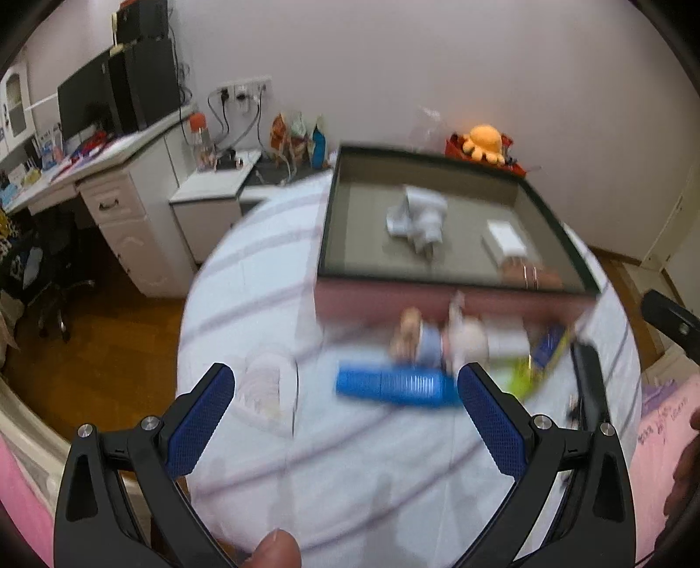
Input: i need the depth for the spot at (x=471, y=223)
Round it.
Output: 0.32 meters
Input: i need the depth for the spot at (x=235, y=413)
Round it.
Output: 0.17 meters
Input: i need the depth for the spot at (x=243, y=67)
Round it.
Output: 0.78 meters
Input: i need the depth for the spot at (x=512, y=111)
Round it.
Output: 0.86 meters
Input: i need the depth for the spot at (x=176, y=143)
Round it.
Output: 0.83 meters
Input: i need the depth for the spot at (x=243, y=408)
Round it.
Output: 0.17 meters
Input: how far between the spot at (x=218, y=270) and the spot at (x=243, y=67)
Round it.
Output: 1.08 meters
